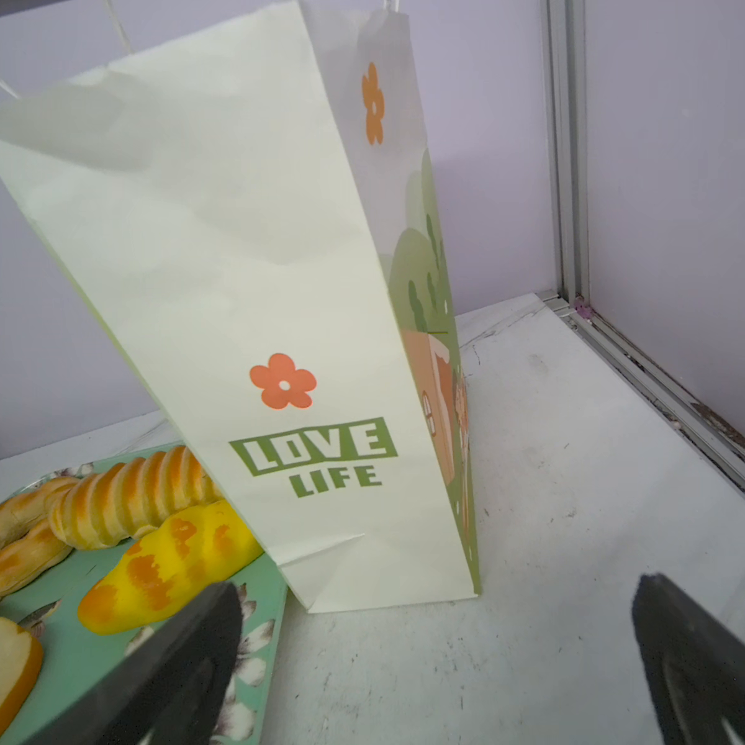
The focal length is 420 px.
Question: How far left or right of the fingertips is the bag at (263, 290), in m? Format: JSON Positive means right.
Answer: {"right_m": -0.058}

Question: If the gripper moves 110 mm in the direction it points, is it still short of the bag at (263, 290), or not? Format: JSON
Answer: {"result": false}

